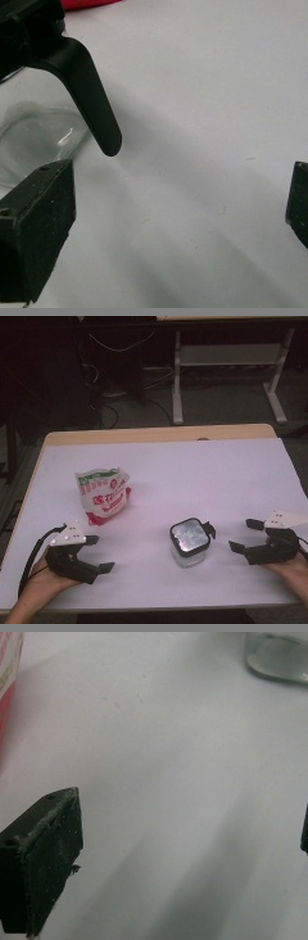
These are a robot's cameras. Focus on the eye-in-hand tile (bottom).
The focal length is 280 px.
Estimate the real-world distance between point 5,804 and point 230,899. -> 11.6 centimetres
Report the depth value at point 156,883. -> 12.6 centimetres
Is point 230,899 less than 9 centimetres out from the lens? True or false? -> false
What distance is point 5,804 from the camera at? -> 14.1 centimetres
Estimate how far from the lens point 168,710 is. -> 18.4 centimetres
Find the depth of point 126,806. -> 14.5 centimetres
